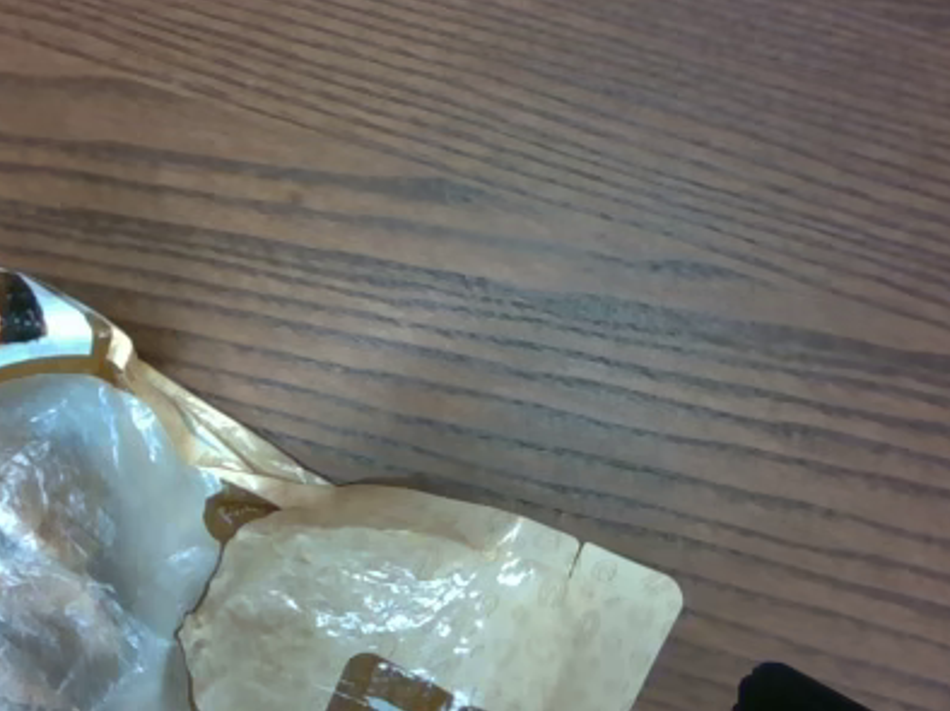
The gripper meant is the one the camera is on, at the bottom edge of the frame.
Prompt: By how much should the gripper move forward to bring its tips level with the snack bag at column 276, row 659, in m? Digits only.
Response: 0.074

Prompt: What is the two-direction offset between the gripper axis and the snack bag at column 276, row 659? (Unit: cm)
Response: left 2.1; down 6.0

